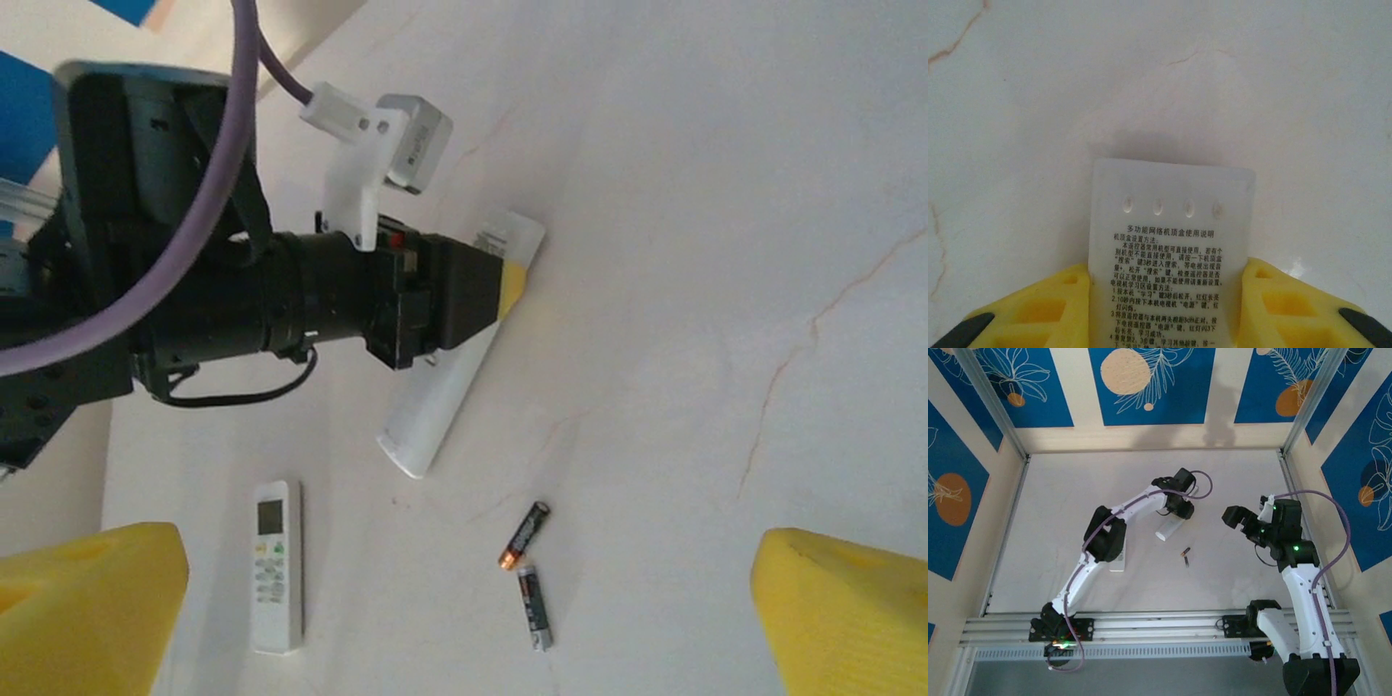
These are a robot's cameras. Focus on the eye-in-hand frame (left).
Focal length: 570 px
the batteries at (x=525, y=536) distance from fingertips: 237mm
